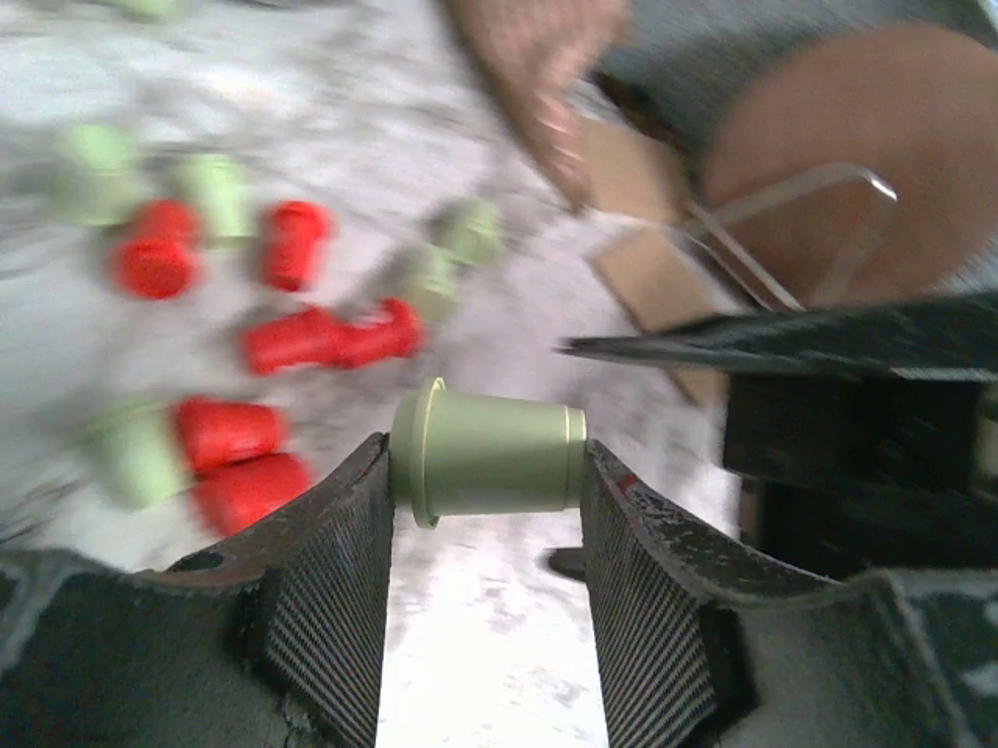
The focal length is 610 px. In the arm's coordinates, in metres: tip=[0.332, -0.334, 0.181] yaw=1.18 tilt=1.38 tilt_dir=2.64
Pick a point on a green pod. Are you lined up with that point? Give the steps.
Green pod: at (470, 452)
Where the gripper would land if lowered straight down: (473, 449)
Offset right in the picture ≈ -0.008 m
Offset up in the picture ≈ -0.005 m
Picture right, in the arm's axes = (cos(yaw), sin(yaw)) = (cos(1.18), sin(1.18)) = (0.381, 0.925)
Picture up, in the arm's axes = (-sin(yaw), cos(yaw)) = (-0.925, 0.381)
Move = offset right × picture right + offset up × picture up = -0.008 × (0.381, 0.925) + (-0.005) × (-0.925, 0.381) = (0.002, -0.009) m
Target = tip + move = (0.332, -0.334) + (0.002, -0.009) = (0.334, -0.343) m
Distance to move = √(0.002² + (-0.009)²) = 0.009 m
Lined up (within 0.02 m)? 0.009 < 0.02, so yes
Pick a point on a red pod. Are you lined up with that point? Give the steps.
Red pod: at (220, 432)
Where the gripper would land if lowered straight down: (473, 449)
Offset right in the picture ≈ -0.046 m
Offset up in the picture ≈ 0.045 m
Picture right, in the arm's axes = (cos(yaw), sin(yaw)) = (cos(1.18), sin(1.18)) = (0.381, 0.925)
Picture up, in the arm's axes = (-sin(yaw), cos(yaw)) = (-0.925, 0.381)
Move = offset right × picture right + offset up × picture up = -0.046 × (0.381, 0.925) + 0.045 × (-0.925, 0.381) = (-0.059, -0.025) m
Target = tip + move = (0.332, -0.334) + (-0.059, -0.025) = (0.273, -0.359) m
Distance to move = √((-0.059)² + (-0.025)²) = 0.064 m
Lined up (within 0.02 m)? 0.064 ≥ 0.02, so no
